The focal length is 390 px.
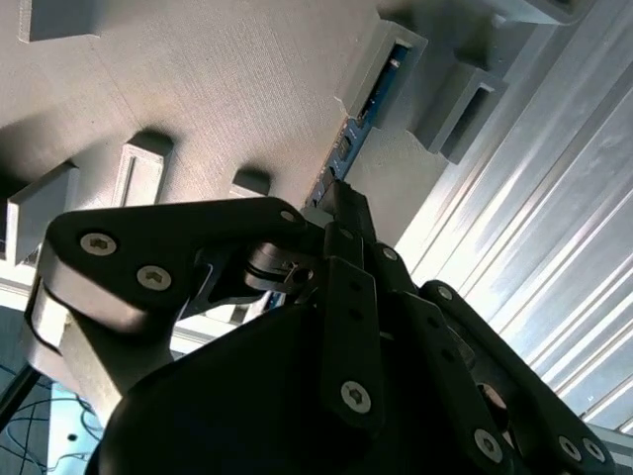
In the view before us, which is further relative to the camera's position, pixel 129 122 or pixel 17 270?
pixel 17 270

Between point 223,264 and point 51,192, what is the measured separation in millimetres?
115

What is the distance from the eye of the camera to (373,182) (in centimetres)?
19.0

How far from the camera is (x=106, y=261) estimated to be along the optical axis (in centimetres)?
7.4

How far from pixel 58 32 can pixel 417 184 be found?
156 millimetres

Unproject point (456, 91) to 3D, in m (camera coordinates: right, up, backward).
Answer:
(0.054, 0.055, -0.150)

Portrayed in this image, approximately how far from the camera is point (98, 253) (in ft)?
0.247

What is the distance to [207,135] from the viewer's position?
0.175m

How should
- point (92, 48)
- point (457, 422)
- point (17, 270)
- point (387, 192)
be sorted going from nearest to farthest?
1. point (457, 422)
2. point (92, 48)
3. point (387, 192)
4. point (17, 270)

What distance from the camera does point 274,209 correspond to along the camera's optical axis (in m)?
0.118

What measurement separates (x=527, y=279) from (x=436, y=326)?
16.6 centimetres

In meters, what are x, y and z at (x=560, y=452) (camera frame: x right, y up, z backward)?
(0.050, -0.045, -0.080)

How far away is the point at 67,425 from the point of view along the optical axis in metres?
1.479

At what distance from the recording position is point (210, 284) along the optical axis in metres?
0.105

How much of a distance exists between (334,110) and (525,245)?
5.24 inches

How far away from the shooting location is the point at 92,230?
80 mm

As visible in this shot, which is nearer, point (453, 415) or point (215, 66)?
point (453, 415)

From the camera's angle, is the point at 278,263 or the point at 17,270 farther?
the point at 17,270

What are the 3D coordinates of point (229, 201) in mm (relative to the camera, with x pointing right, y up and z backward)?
(-24, 9, -111)

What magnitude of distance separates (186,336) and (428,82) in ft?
0.662

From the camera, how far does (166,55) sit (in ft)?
0.516

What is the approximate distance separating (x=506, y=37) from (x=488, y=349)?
12.8cm

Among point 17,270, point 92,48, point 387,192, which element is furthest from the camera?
point 17,270
